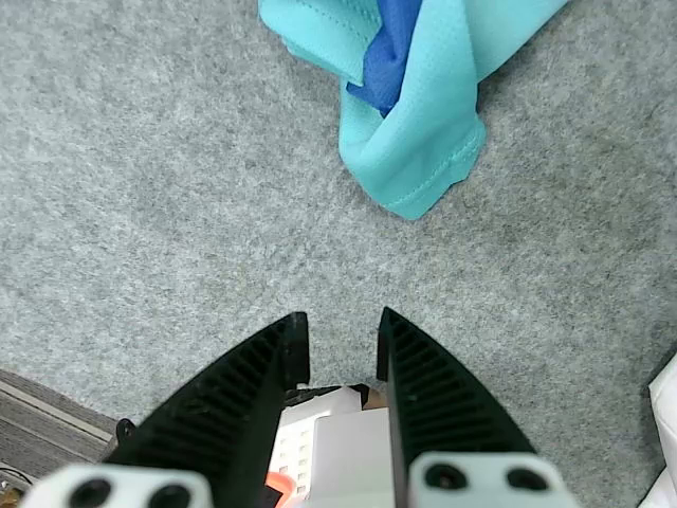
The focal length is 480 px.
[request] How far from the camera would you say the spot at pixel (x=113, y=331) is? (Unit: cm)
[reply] That's 23.3cm.
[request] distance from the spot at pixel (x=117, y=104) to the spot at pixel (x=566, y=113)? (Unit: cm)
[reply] It comes to 17.9cm.
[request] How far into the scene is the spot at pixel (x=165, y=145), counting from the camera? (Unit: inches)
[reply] Close to 7.8in.
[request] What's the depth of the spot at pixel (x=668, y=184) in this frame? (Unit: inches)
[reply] About 8.0in from the camera.
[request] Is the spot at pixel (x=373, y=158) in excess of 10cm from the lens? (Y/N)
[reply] Y.
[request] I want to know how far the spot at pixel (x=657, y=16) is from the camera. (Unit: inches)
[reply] Approximately 7.1in.
